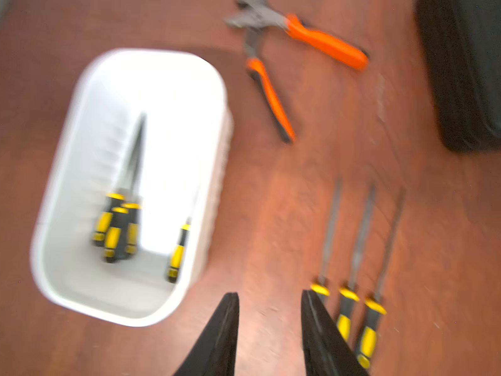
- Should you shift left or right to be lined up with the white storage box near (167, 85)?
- left
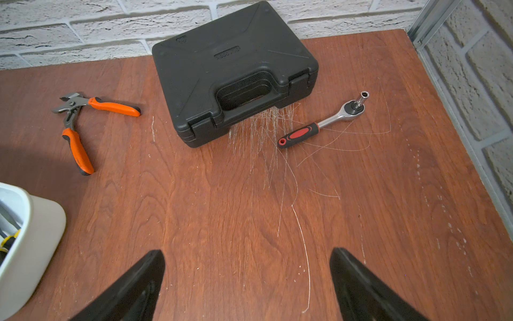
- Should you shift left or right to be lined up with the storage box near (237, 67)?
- left
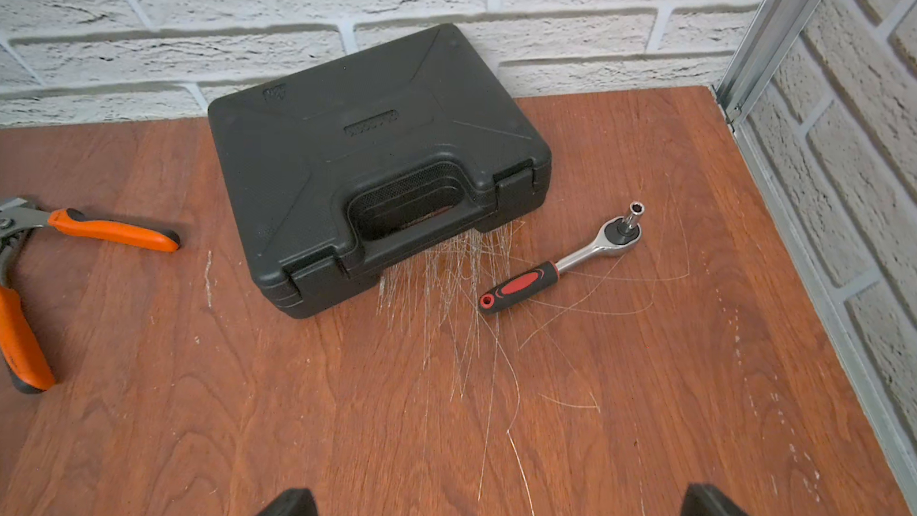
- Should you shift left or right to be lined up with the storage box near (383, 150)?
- left
